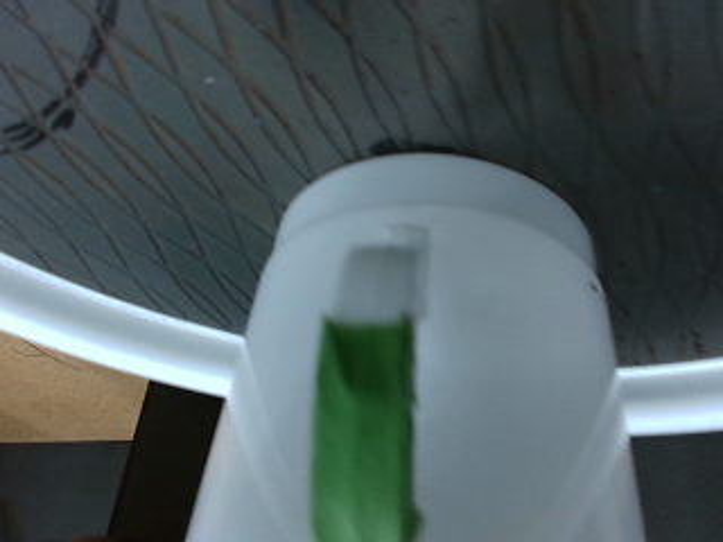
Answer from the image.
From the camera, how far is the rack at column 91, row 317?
Somewhere near 168 millimetres.
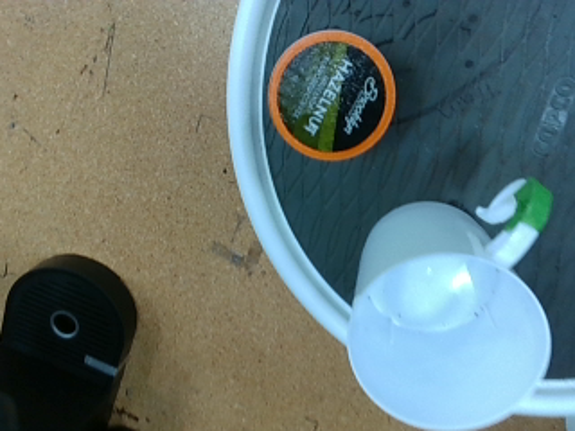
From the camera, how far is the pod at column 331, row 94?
Somewhere near 217 millimetres.
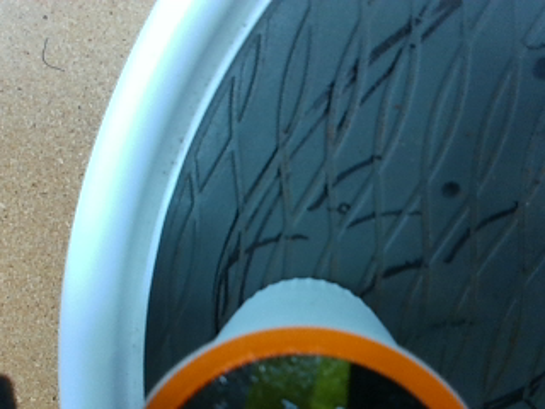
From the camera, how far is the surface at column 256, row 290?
Somewhere near 113 millimetres.
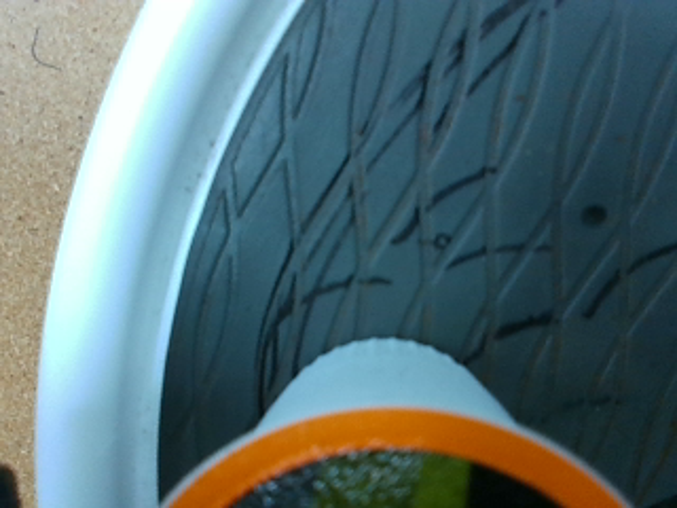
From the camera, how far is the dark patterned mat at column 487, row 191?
Somewhere near 93 millimetres.
